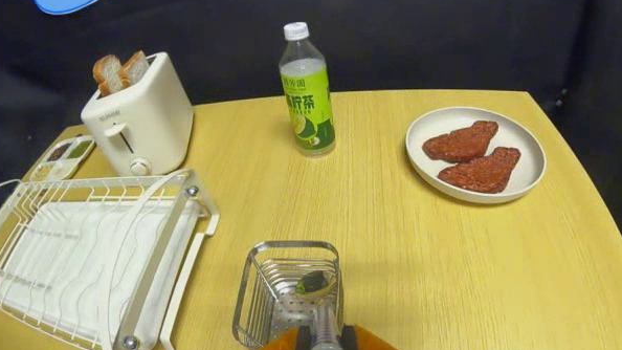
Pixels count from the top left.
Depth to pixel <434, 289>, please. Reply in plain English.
I'd estimate 301 mm.

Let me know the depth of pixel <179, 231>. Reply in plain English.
It's roughly 390 mm from the lens.

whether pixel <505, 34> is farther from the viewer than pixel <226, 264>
Yes

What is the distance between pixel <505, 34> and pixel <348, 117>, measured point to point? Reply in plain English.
It comes to 433 mm.

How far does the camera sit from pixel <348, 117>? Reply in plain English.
The camera is 559 mm from pixel <348, 117>.

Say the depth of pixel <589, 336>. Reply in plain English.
I'd estimate 218 mm.

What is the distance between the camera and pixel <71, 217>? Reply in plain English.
About 445 mm.

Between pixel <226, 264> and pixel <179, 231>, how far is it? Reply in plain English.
Somewhere around 78 mm.

